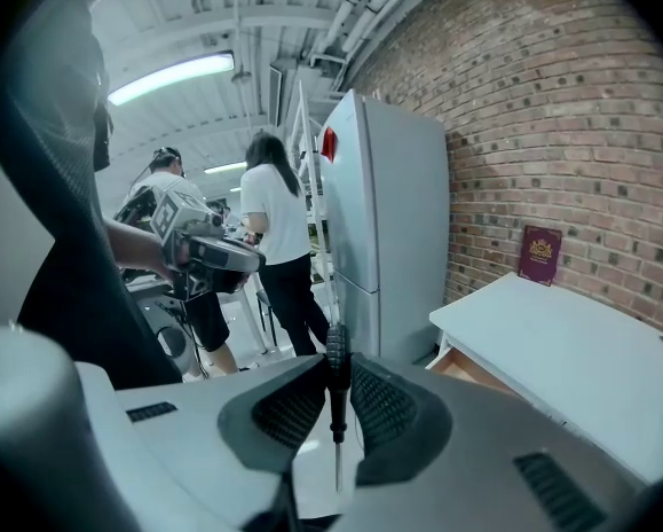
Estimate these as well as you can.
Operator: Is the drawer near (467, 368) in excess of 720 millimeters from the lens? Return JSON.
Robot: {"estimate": false}
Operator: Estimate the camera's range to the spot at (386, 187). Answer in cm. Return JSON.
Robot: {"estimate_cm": 64.4}
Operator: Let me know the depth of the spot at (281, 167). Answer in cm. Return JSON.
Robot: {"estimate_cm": 76.8}
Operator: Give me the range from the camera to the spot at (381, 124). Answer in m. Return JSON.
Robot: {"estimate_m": 0.566}
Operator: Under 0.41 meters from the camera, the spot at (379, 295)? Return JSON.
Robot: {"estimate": false}
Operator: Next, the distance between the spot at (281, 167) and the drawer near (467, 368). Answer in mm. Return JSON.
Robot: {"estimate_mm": 1117}
